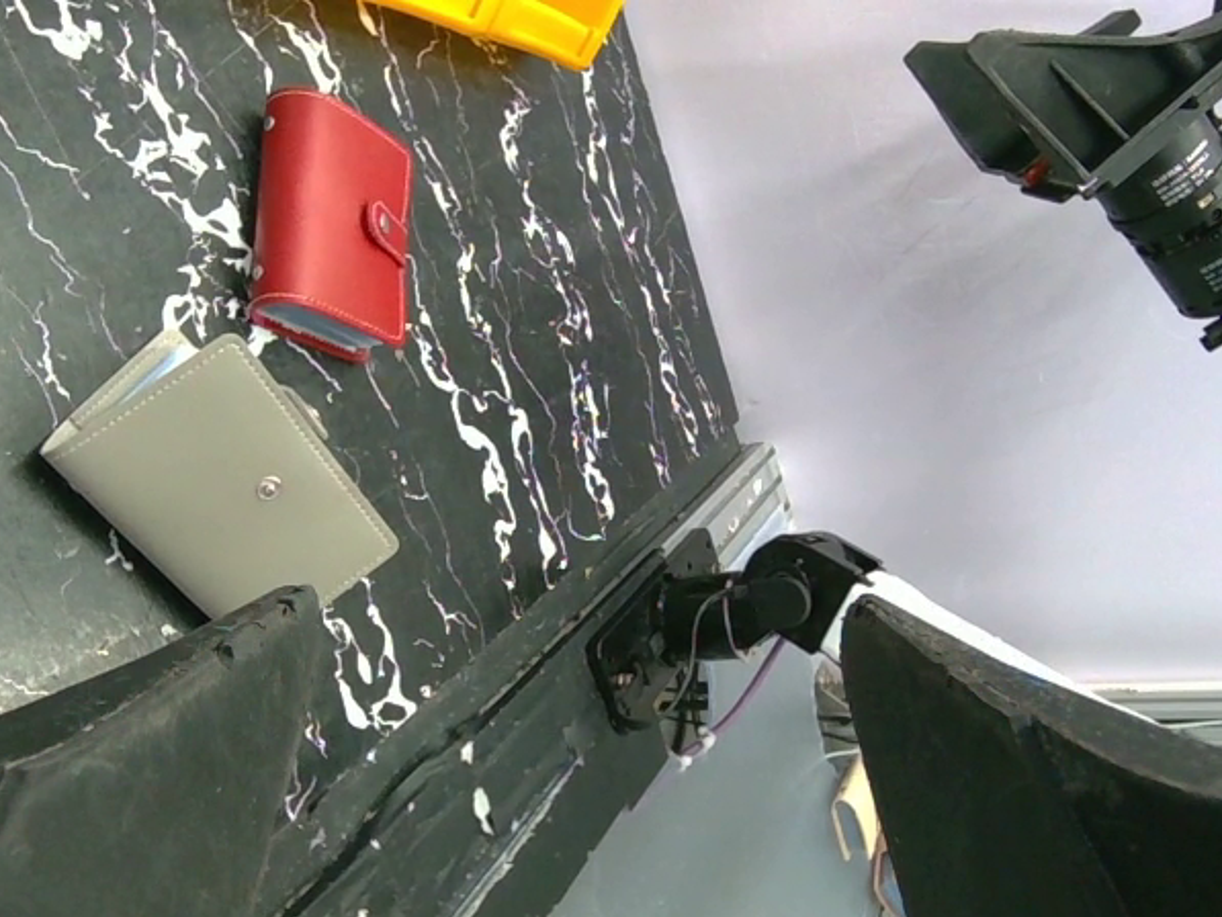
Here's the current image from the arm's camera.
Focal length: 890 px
### For a two-finger grasp, how wide is the card holder near (x=193, y=455)? In centimetres, please. Digits only.
7.7

### For a two-finger grasp, how wide is the red wallet? In centimetres, please. Digits only.
6.9

### If you measured the red wallet with a tape, what would you get along its longest side? In centimetres, please. Digits only.
11.1

